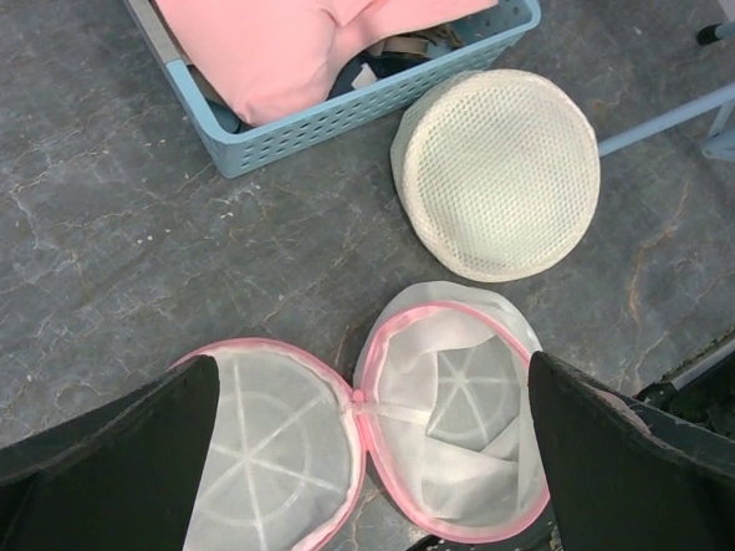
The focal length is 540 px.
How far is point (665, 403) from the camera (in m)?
0.49
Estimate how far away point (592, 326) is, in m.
0.49
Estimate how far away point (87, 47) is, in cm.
40.4
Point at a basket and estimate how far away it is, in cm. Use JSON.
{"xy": [239, 156], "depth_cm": 37.5}
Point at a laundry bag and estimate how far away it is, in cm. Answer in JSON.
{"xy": [495, 161], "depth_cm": 41.5}
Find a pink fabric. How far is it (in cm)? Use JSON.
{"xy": [271, 49], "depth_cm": 37.1}
